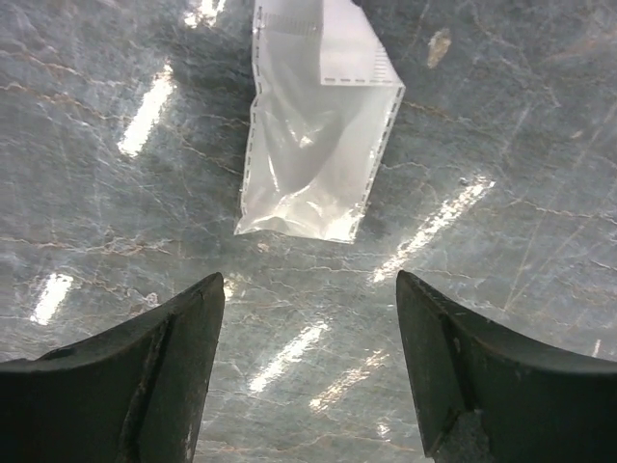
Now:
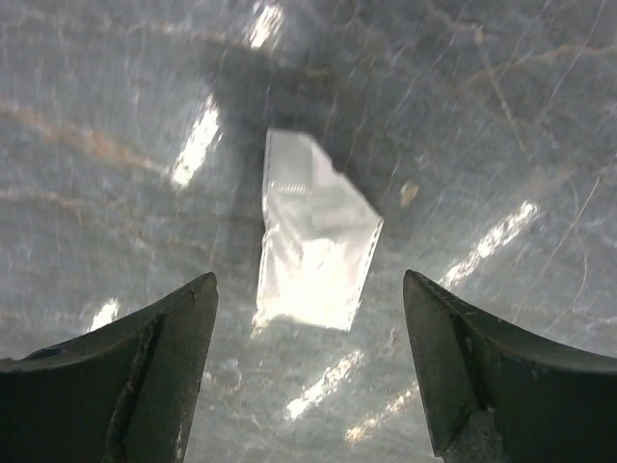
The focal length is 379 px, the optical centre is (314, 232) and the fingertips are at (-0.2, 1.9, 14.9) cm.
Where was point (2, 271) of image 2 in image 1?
out of view
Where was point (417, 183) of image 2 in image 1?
[451, 33]
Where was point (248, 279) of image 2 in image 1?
[229, 175]
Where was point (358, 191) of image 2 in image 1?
[376, 40]
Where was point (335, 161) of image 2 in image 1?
out of view
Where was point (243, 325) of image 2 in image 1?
[222, 241]
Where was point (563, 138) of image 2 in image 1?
out of view
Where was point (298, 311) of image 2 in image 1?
[291, 219]
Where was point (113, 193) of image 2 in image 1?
[36, 37]
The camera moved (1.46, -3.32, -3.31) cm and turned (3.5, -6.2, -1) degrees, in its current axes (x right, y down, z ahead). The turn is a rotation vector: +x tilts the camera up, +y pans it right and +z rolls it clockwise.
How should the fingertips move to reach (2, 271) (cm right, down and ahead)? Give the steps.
Match in image 1: out of view, so can't triangulate
Estimated depth ≈ 17.1 cm
Right of the camera ≈ -14.3 cm
Down from the camera ≈ 1.8 cm
Offset = (right, down, depth) - fingertips = (-14.3, 1.8, 17.1) - (-0.2, 1.9, 14.9) = (-14.1, -0.1, 2.2) cm
Would the fingertips close on that exact spot? no
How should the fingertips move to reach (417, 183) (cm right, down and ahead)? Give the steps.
Match in image 1: (451, 33)
Lens distortion: small
Corrected for the turn = (451, 33) rotated by (-3.5, 6.2, 1) degrees = (498, 56)
Parallax in y = 56 - 183 = -127 px
Pixels from centre = 56 - 232 = -176 px
Depth = (focal length · move down - pixels from centre · move ahead) / parallax = (379 · (-3.32) - (-176) · (-3.31)) / (-127) = (-1258.28 - 582.56) / (-127) = -1840.84 / (-127) = 14.5 cm
Right of the camera = (x - centre x) · depth / focal length = (417 - 314) · 14.5 / 379 = 3.9 cm
Down from the camera = (y - centre y) · depth / focal length = (183 - 232) · 14.5 / 379 = -1.9 cm
Offset = (right, down, depth) - fingertips = (3.9, -1.9, 14.5) - (-0.2, 1.9, 14.9) = (4.1, -3.8, -0.4) cm
Would the fingertips close on that exact spot? no
